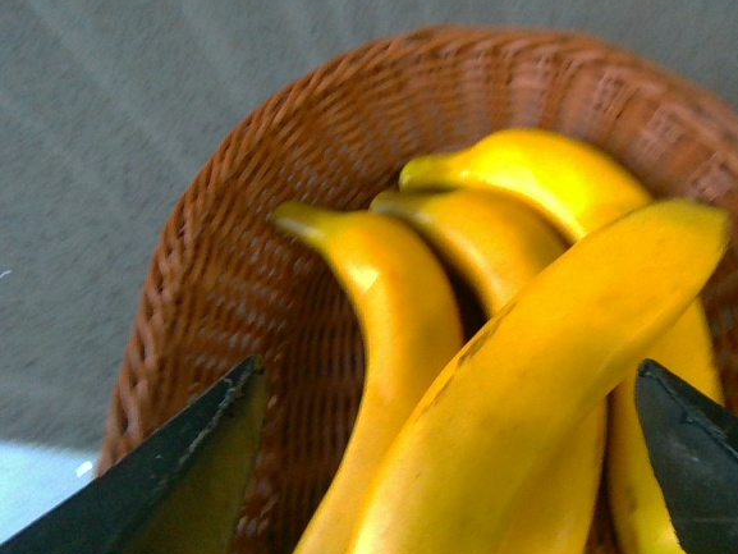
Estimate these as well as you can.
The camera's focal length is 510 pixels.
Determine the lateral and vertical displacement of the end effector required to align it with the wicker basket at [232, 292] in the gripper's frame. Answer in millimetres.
left by 86; down by 54
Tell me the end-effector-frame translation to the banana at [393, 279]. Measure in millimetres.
left by 14; down by 31; forward by 84
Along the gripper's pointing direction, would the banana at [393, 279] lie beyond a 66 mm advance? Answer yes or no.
yes
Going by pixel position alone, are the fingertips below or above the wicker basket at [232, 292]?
below
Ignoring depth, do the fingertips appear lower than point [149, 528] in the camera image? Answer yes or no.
no
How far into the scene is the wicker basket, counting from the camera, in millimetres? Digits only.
222
